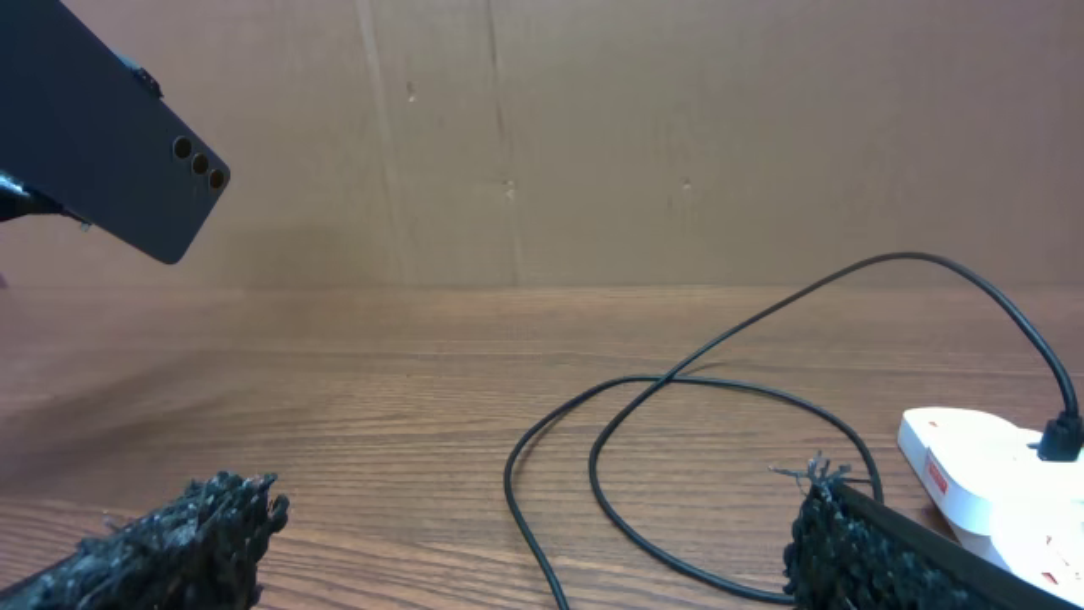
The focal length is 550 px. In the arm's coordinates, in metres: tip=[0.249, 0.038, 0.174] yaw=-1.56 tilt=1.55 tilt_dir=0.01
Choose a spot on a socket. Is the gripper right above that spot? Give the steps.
Socket: at (1001, 475)
Where the gripper would land: below the image
Gap right in the image ≈ 0.211 m
Gap up in the image ≈ 0.131 m
Image right, in the arm's axes = (cos(yaw), sin(yaw)) = (cos(-1.56), sin(-1.56)) = (0.011, -1.000)
Image up, in the arm's axes = (-sin(yaw), cos(yaw)) = (1.000, 0.011)
Move = gap right × image right + gap up × image up = 0.211 × (0.011, -1.000) + 0.131 × (1.000, 0.011) = (0.133, -0.210) m
New position = tip + move = (0.249, 0.038) + (0.133, -0.210) = (0.382, -0.172) m
Distance to move = √(0.133² + (-0.210)²) = 0.249 m
Lined up (within 0.02 m)? 0.249 ≥ 0.02, so no
